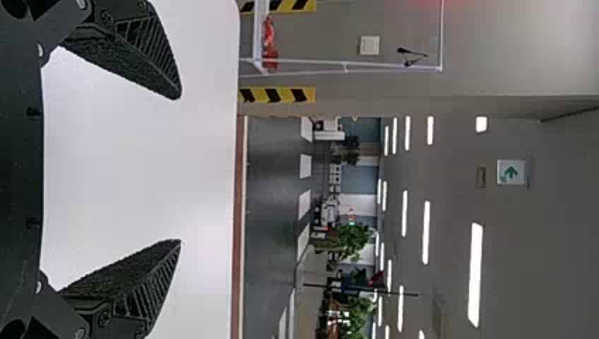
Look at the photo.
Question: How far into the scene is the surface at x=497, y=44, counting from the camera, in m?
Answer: 1.906

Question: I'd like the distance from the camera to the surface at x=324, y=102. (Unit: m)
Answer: 2.199

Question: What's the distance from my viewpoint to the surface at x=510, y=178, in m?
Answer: 2.757

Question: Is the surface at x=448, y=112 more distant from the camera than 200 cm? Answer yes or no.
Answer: Yes

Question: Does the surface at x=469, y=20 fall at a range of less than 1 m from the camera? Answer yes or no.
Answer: No

